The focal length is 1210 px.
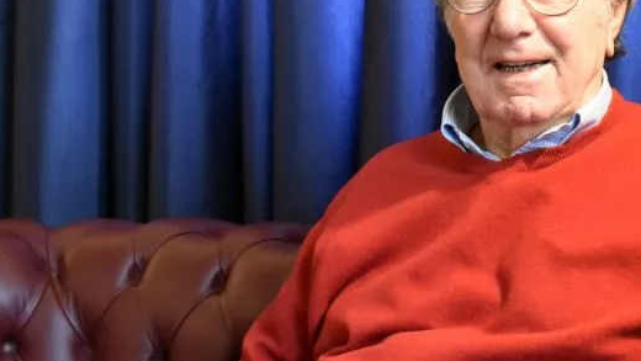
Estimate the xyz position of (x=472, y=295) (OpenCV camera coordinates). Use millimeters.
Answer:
(192, 144, 1514)

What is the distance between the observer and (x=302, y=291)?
1738mm

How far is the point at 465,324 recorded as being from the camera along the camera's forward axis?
152 cm

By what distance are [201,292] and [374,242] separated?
1.37 feet

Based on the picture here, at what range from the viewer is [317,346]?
1665 millimetres

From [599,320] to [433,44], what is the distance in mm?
741

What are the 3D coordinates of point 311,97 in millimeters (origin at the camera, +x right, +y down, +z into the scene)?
(-16, -146, 2135)

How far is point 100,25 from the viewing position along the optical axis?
2.39 m

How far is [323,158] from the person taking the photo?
2.15m

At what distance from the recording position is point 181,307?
76.8 inches

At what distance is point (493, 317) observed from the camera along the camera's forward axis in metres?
1.50

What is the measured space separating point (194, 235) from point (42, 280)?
27 cm

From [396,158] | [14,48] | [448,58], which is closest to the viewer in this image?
[396,158]

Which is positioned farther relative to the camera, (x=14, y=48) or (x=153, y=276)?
(x=14, y=48)

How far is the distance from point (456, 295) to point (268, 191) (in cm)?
77

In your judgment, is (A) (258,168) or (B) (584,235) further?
(A) (258,168)

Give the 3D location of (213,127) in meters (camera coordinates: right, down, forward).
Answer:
(-0.20, -0.10, 2.30)

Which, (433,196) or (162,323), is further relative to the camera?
(162,323)

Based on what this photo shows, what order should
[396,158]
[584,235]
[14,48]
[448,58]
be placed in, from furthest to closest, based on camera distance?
1. [14,48]
2. [448,58]
3. [396,158]
4. [584,235]

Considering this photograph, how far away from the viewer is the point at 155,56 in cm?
227

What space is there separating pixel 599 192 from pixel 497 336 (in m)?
0.22

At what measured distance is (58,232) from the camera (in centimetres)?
211

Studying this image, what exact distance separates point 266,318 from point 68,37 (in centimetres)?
87
